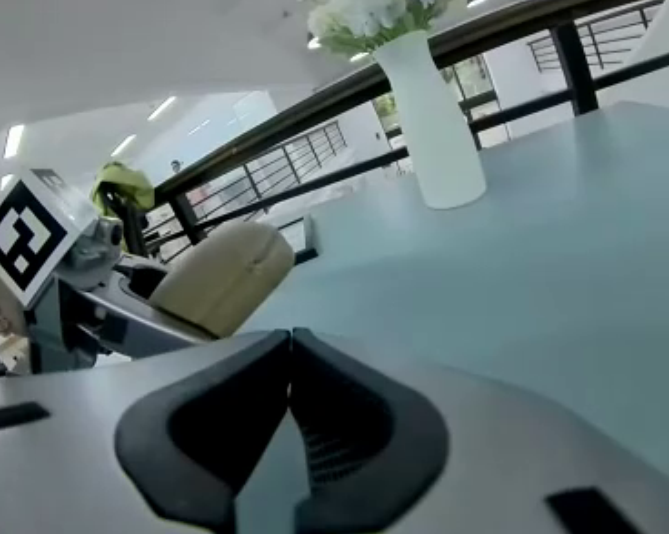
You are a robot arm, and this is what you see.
### Tell me whether point x=368, y=382 is closer to the camera than point x=419, y=342. Write 1 for yes and 0 for no.
1

### Tell me whether point x=91, y=88 is closer to the camera than point x=251, y=355. Write 1 for yes and 0 for no.
0

### Tell me whether point x=359, y=153 is closer to the camera than point x=346, y=202. Write 1 for yes and 0 for no.
0

### In this photo, does point x=304, y=322 lie less than 190 mm from the point the shot was taken from? Write 1 for yes and 0 for no.
0

